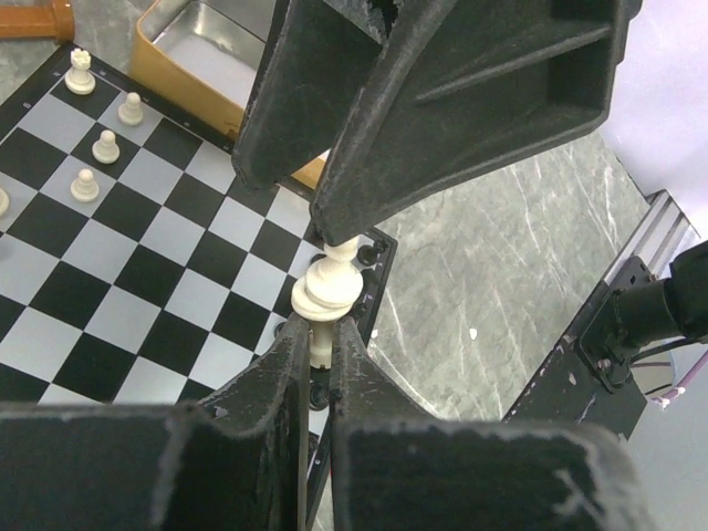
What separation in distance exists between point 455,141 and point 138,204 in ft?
0.825

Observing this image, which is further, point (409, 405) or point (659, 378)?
point (659, 378)

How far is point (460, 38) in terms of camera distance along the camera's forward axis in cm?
10.4

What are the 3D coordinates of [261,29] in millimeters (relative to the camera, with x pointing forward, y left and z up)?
(417, 81, 207)

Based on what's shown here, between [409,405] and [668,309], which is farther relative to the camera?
[668,309]

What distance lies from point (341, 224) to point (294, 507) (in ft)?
0.194

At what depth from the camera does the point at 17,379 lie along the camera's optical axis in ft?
0.802

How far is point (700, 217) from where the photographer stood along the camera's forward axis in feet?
2.340

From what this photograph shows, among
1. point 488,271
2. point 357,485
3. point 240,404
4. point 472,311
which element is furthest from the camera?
point 488,271

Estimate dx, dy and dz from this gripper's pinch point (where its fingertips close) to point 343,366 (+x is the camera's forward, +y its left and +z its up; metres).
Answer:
(-0.048, -0.006, -0.003)

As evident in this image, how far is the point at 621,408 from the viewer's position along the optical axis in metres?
0.500

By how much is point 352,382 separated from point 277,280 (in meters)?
0.253

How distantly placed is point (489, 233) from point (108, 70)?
0.366 meters

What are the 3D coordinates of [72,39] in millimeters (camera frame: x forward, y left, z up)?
(324, 194, 156)

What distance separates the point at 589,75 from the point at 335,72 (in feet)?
0.219

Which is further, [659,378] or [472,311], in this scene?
[659,378]

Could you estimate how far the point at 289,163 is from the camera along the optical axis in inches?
5.55

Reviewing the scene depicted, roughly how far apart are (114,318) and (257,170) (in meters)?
0.192

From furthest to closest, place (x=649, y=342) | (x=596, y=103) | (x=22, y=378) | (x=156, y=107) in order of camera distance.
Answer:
1. (x=649, y=342)
2. (x=156, y=107)
3. (x=22, y=378)
4. (x=596, y=103)

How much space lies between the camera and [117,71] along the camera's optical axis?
1.094 feet

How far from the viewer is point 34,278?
0.264 m

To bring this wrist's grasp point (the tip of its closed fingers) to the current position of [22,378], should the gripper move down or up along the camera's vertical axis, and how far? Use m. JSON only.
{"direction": "down", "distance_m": 0.041}

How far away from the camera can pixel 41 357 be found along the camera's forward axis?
0.829 feet

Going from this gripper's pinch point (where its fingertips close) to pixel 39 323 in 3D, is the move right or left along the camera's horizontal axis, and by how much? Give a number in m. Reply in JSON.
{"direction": "left", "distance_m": 0.165}

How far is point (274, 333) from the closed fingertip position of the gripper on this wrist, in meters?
0.182

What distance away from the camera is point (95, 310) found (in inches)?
10.79

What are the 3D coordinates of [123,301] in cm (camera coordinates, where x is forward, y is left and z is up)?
(28.3, 13.8, -2.2)
